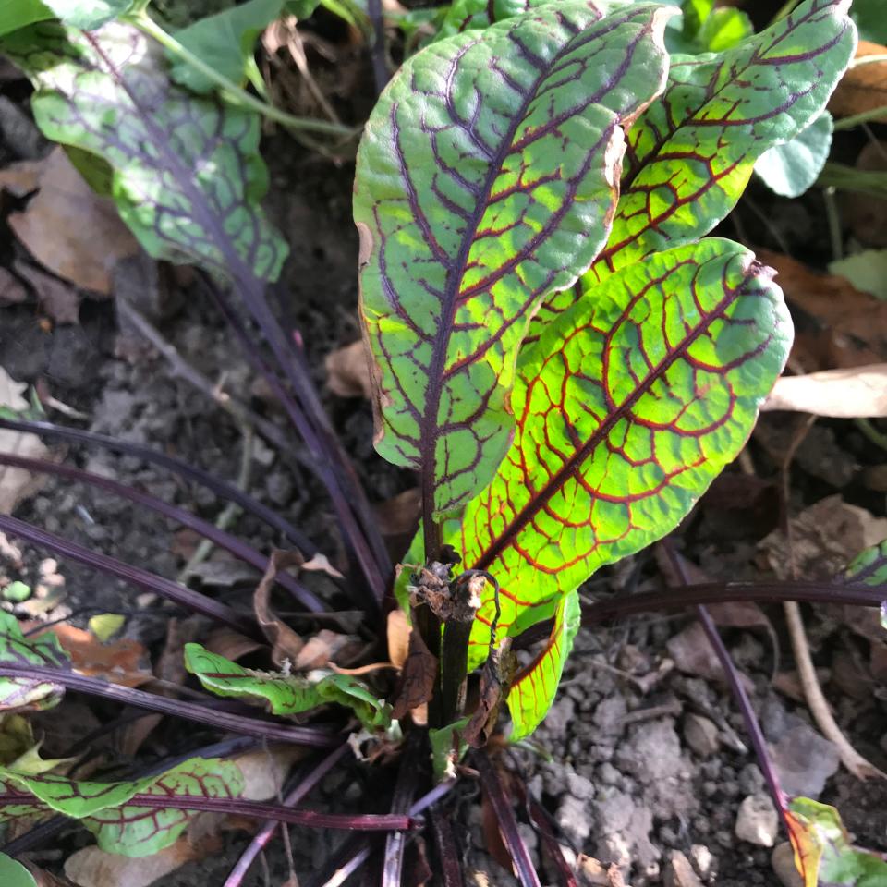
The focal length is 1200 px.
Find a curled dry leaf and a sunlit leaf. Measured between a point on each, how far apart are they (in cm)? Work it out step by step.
Curled dry leaf: pixel (72, 227), depth ≈ 39.6 cm
Sunlit leaf: pixel (488, 216), depth ≈ 25.8 cm
Gap in the image plane ≈ 13.4 cm
Depth gap = 39.6 - 25.8 = 13.8 cm
Distance = √(gap in the image plane² + depth gap²) = √(13.4² + 13.8²) = 19.2 cm
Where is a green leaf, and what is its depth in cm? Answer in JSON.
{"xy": [623, 423], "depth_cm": 27.3}
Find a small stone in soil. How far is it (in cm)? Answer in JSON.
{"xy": [758, 820], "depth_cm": 32.4}
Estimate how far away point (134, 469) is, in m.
0.38
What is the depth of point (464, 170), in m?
0.26
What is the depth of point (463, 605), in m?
0.26
